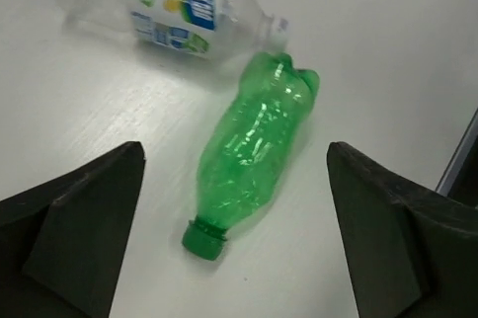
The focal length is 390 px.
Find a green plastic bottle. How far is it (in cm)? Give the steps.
Location: (247, 151)
Edges: (200, 257), (290, 58)
Apparent span = √((290 − 200)² + (257 − 58)²) = 218 px
Physical span ≈ 15.7 cm
Distance from the camera = focal length × physical span ÷ apparent span = 390 × 15.7 ÷ 218 = 28.1 cm
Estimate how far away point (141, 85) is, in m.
0.329
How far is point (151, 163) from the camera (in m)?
0.310
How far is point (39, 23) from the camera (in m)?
0.332
